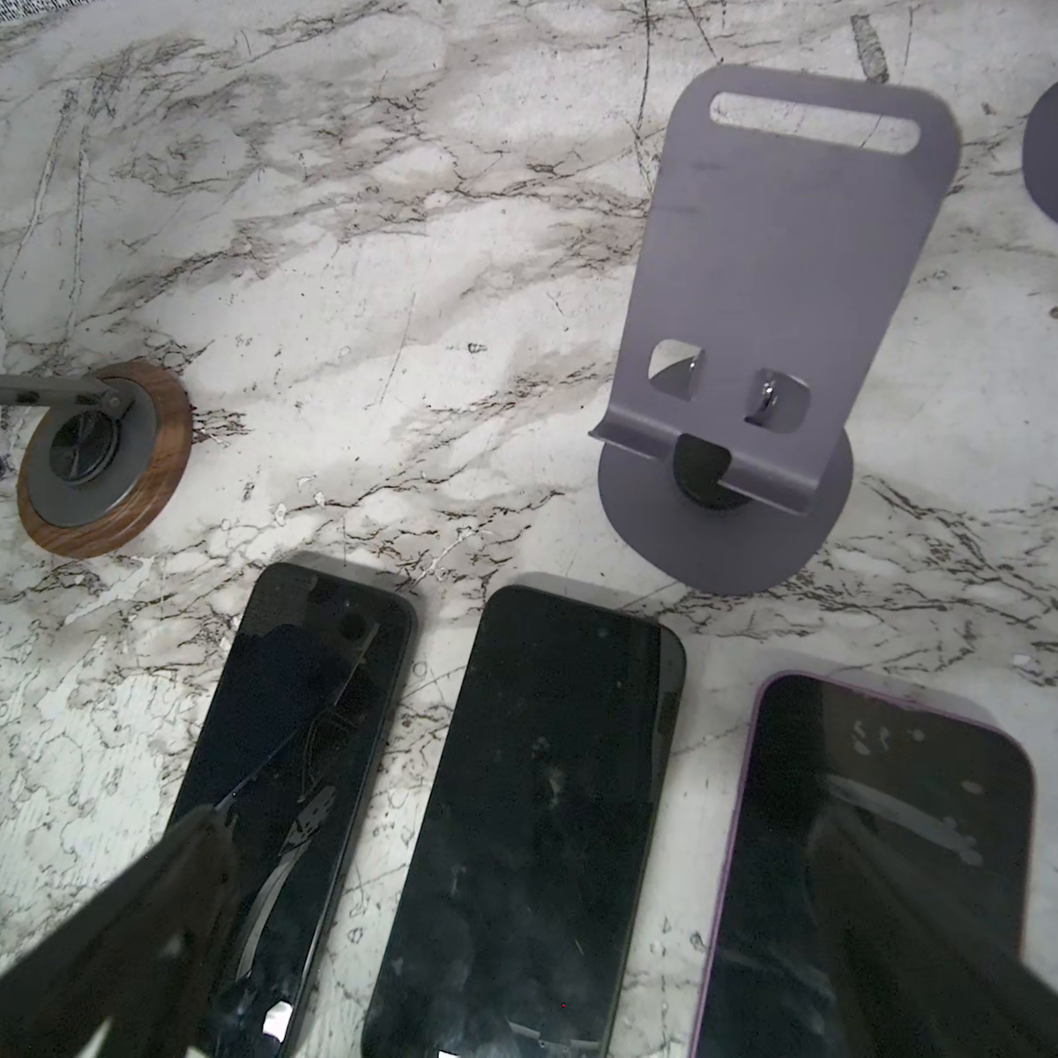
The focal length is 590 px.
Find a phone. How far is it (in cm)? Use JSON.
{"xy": [508, 942], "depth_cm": 18.1}
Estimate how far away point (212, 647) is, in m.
0.24
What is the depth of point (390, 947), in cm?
18.9
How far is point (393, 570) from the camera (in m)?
0.24
